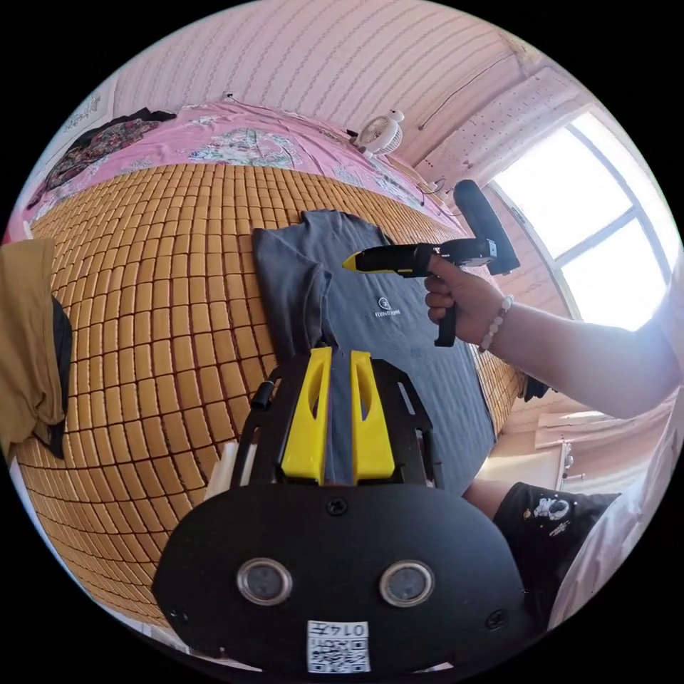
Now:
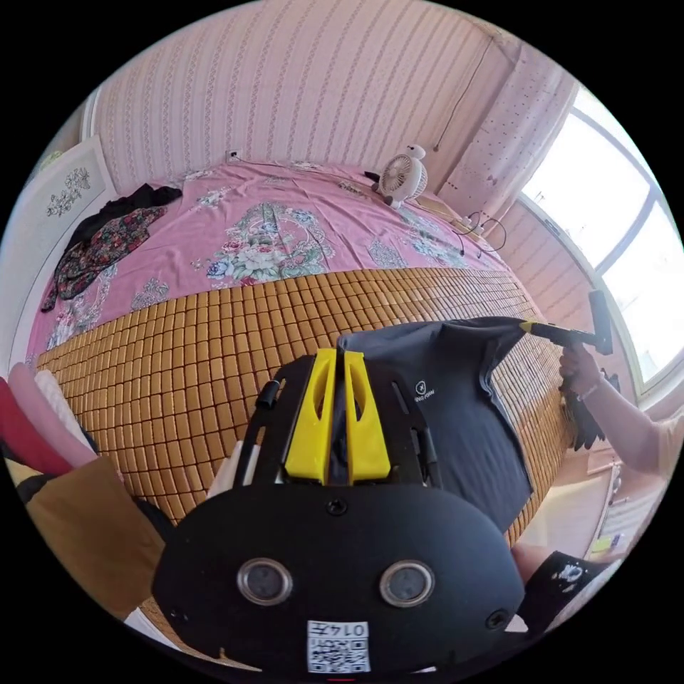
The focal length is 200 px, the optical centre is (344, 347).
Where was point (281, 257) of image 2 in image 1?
[255, 156]
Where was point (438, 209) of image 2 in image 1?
[408, 173]
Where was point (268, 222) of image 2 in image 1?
[250, 138]
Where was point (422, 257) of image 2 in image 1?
[382, 190]
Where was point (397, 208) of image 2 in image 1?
[369, 157]
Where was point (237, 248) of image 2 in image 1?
[218, 146]
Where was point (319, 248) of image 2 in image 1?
[289, 157]
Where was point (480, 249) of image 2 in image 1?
[441, 210]
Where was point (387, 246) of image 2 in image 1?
[350, 173]
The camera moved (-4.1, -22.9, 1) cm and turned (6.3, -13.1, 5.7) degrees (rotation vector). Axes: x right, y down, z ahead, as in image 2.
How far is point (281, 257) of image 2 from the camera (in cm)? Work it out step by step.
Match in image 1: (255, 156)
Lens distortion: too large to triangulate
Depth by eye ≈ 45.0 cm
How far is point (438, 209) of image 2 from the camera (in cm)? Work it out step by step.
Match in image 1: (408, 173)
Lens distortion: too large to triangulate
Depth by eye ≈ 97.2 cm
